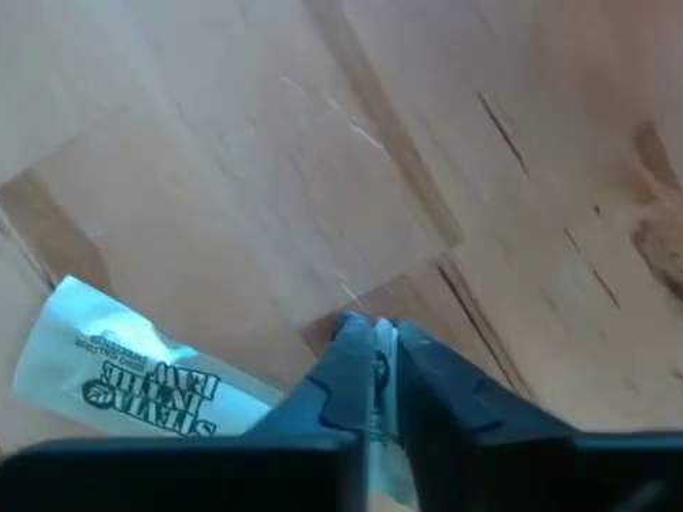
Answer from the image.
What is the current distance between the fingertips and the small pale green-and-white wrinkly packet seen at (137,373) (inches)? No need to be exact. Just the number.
2
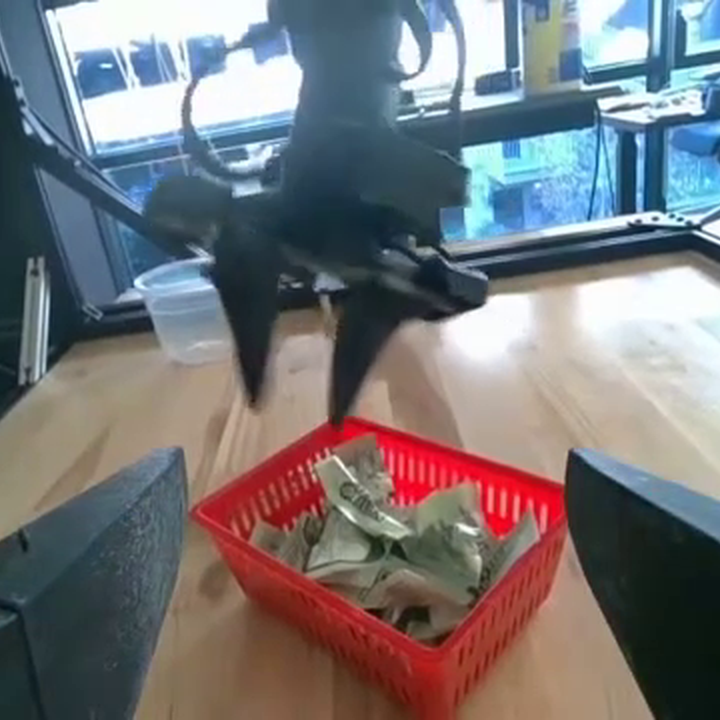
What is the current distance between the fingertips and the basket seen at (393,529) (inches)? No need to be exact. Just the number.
9
